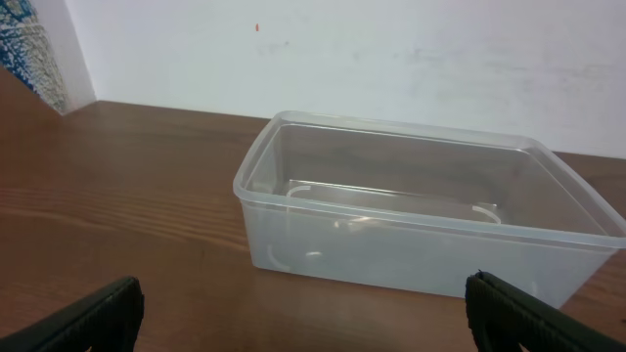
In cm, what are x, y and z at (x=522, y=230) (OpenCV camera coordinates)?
(15.7, 4.0, 23.7)

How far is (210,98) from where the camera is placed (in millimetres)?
610

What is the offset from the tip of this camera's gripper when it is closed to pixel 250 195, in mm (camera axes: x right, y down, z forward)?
(-50, -19, 158)

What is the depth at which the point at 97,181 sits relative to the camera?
42.0 centimetres

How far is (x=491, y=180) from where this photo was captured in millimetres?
399

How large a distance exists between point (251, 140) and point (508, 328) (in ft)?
1.674

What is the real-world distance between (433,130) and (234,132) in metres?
0.343

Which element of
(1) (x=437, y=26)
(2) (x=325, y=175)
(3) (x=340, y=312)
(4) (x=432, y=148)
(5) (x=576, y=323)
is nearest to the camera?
(5) (x=576, y=323)

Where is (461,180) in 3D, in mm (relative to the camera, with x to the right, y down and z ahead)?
(189, 5, 409)

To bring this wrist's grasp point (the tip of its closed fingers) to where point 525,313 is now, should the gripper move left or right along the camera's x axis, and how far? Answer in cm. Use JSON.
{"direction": "right", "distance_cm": 4.7}

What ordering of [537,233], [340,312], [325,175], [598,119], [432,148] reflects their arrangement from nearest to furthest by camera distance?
[537,233], [340,312], [432,148], [325,175], [598,119]

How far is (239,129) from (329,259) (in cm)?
37.1

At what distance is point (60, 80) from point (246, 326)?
22.24 inches

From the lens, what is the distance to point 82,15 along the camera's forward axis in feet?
1.795

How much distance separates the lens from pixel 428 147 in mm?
388

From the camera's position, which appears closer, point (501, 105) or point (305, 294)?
point (305, 294)

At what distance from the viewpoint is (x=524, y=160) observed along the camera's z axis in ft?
1.192

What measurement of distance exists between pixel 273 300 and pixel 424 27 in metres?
0.449

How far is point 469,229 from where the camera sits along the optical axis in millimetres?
238

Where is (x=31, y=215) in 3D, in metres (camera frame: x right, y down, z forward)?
(-0.322, 0.044, 0.357)

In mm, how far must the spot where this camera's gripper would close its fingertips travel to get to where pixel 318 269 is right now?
210

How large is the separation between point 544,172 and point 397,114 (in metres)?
0.279

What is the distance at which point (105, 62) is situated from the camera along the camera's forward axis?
59.4 cm

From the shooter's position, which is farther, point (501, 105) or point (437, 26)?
point (501, 105)

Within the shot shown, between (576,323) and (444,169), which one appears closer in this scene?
(576,323)

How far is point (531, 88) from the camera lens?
51.7cm

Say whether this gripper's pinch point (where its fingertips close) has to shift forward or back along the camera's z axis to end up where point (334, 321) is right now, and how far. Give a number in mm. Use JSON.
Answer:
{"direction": "forward", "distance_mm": 175}
